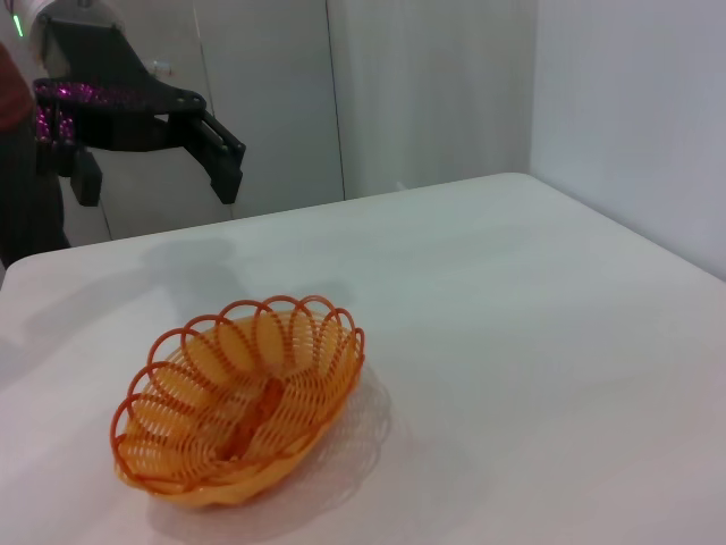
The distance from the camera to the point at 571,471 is 41.4 cm.
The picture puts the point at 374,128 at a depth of 173.7 cm.
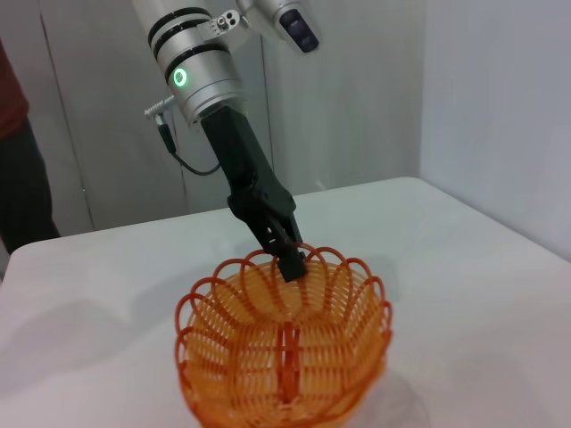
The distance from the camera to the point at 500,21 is 63.9 cm.
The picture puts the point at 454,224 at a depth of 71.5 cm.
